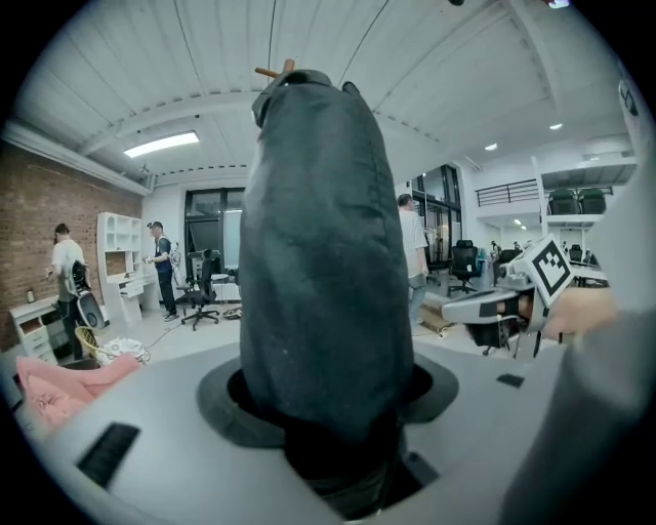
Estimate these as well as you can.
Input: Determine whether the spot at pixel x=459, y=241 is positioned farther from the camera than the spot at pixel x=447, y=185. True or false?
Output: False.
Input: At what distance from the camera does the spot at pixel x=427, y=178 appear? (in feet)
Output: About 15.8 feet.
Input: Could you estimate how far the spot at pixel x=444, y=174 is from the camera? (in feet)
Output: About 16.8 feet.
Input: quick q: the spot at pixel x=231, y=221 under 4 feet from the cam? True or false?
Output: False.
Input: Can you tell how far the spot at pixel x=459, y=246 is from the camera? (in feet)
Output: About 8.1 feet.
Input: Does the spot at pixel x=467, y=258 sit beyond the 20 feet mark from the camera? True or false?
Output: False.
